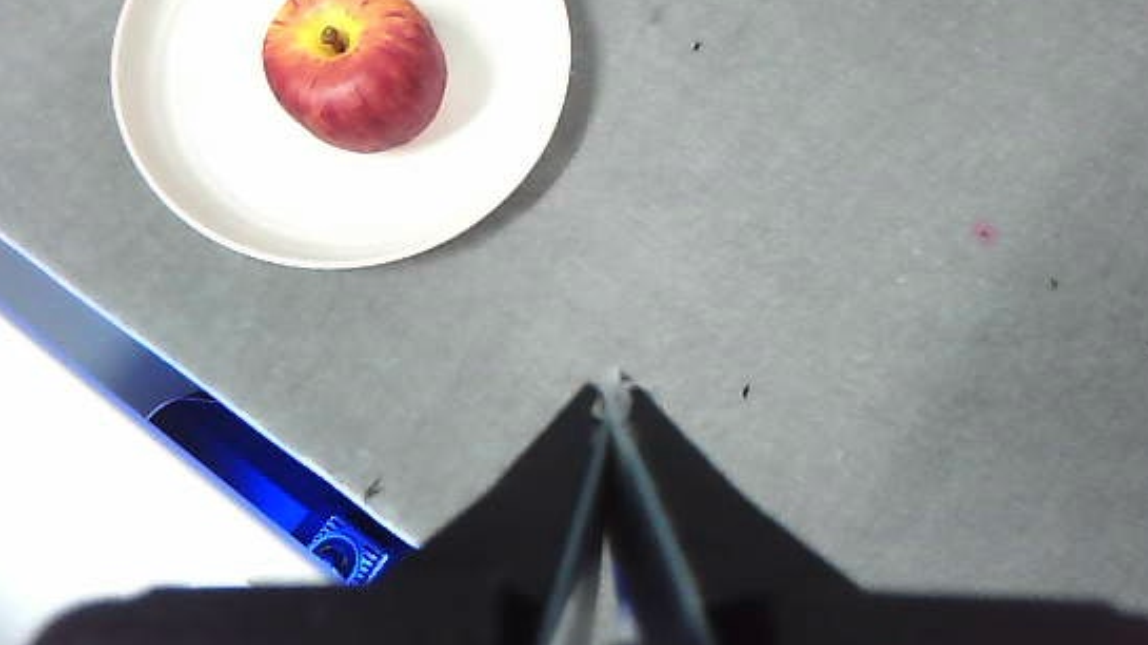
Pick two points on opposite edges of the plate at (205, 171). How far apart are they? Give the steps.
Real size ≈ 20.2 cm
Edge pixels: (110, 61), (571, 61)
Size in pixels = 571 − 110 = 461 px
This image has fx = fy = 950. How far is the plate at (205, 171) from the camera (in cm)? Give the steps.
Distance = focal length × real size / size in pixels = 950 × 20.2 / 461 = 41.6 cm
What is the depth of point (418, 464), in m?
0.399
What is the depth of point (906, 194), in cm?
43.7
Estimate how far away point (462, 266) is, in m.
0.424
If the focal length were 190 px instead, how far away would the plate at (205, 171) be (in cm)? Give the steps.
Distance = focal length × real size / size in pixels = 190 × 20.2 / 461 = 8.3 cm
